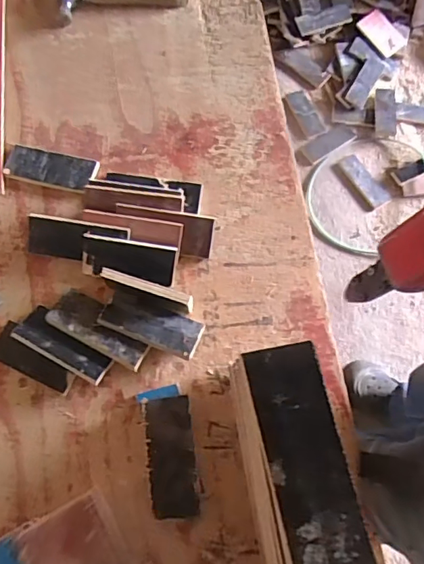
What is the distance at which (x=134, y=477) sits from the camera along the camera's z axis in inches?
27.71

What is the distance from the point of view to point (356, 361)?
4.648 feet

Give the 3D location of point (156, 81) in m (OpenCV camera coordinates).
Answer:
(-0.101, -0.363, 0.898)

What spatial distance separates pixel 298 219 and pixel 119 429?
0.431 m

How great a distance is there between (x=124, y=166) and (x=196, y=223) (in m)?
0.181

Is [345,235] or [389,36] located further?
[389,36]

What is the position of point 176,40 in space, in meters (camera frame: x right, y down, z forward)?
(-0.068, -0.458, 0.938)

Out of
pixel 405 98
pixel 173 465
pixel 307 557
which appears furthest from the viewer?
pixel 405 98

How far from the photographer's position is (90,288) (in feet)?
2.521

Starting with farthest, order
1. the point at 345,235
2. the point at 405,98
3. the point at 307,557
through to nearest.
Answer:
1. the point at 405,98
2. the point at 345,235
3. the point at 307,557

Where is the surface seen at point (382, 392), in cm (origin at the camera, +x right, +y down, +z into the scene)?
(44.0, 28.6, 136.3)

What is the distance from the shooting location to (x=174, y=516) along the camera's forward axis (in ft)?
2.169

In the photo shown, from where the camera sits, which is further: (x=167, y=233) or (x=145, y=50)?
(x=145, y=50)

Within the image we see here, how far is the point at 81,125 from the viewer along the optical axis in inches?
34.19

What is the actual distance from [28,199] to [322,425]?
577 millimetres

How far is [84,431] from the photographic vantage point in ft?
2.358

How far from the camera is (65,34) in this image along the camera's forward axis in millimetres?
925

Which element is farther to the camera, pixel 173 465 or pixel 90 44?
pixel 90 44

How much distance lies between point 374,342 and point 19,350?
1067 mm

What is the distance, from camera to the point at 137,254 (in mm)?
793

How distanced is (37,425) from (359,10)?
74.82 inches

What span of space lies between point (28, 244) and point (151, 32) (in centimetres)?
46.5

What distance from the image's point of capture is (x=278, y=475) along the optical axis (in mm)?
534
